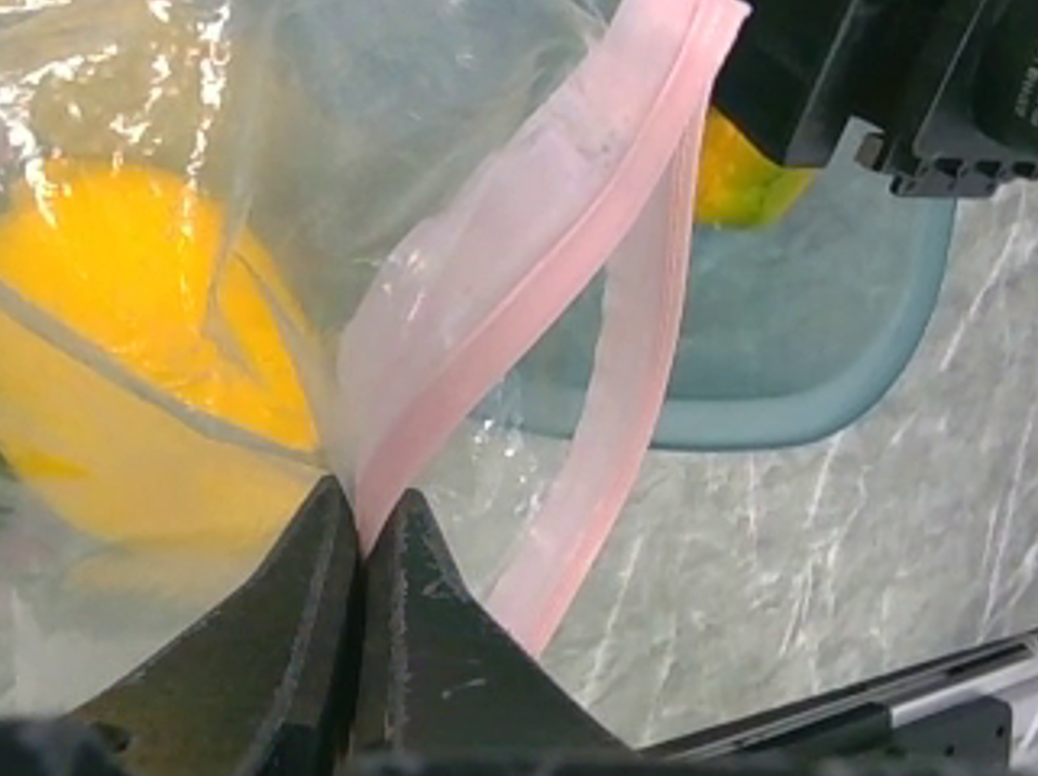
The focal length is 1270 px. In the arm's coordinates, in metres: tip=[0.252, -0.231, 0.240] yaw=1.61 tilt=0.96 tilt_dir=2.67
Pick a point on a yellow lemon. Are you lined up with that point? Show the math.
Yellow lemon: at (121, 253)
Where the gripper would land if lowered vertically: (20, 392)
Offset right in the image ≈ 0.017 m
Offset up in the image ≈ 0.029 m
Image right, in the arm's axes = (cos(yaw), sin(yaw)) = (cos(1.61), sin(1.61)) = (-0.039, 0.999)
Image up, in the arm's axes = (-sin(yaw), cos(yaw)) = (-0.999, -0.039)
Move = offset right · image right + offset up · image up = 0.017 · (-0.039, 0.999) + 0.029 · (-0.999, -0.039) = (-0.030, 0.016) m
New position = tip + move = (0.252, -0.231) + (-0.030, 0.016) = (0.222, -0.215) m
Length of the move = √((-0.030)² + 0.016²) = 0.034 m
Lined up (within 0.02 m)? 0.034 ≥ 0.02, so no
